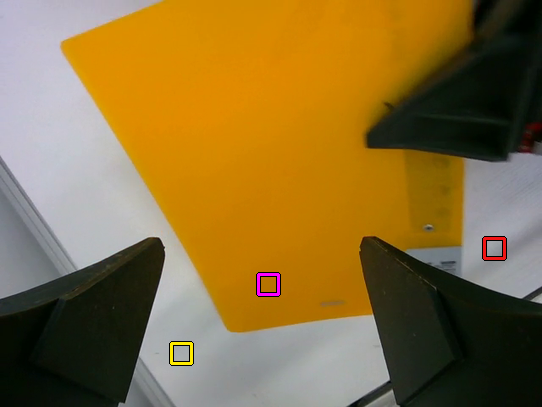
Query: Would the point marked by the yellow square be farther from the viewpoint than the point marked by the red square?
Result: yes
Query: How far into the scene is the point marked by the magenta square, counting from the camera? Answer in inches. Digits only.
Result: 11.8
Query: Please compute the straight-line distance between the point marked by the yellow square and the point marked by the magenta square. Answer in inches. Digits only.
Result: 6.6
